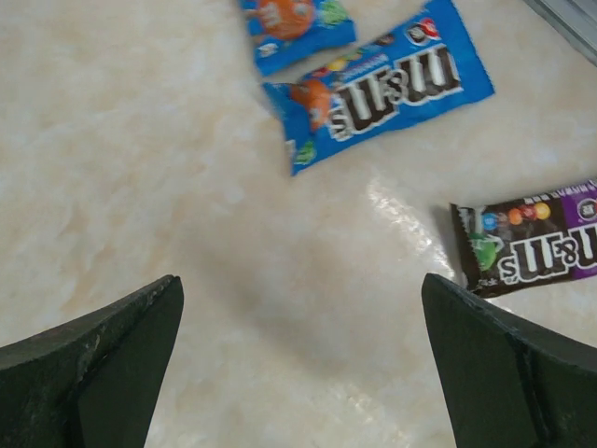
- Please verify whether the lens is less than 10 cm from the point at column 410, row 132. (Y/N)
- N
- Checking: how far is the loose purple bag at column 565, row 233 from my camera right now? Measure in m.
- The loose purple bag at column 565, row 233 sits 0.214 m from the camera.
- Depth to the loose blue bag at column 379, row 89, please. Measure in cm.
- The z-distance from the camera to the loose blue bag at column 379, row 89 is 21.8 cm.
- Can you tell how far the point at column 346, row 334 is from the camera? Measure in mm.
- Relative to the camera, the point at column 346, row 334 sits at a depth of 240 mm.
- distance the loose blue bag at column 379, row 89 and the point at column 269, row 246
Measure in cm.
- A string stretched from the loose blue bag at column 379, row 89 to the point at column 269, row 246 would measure 11.0 cm.
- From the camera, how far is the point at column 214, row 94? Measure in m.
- Seen from the camera, the point at column 214, row 94 lies at a depth of 0.252 m.
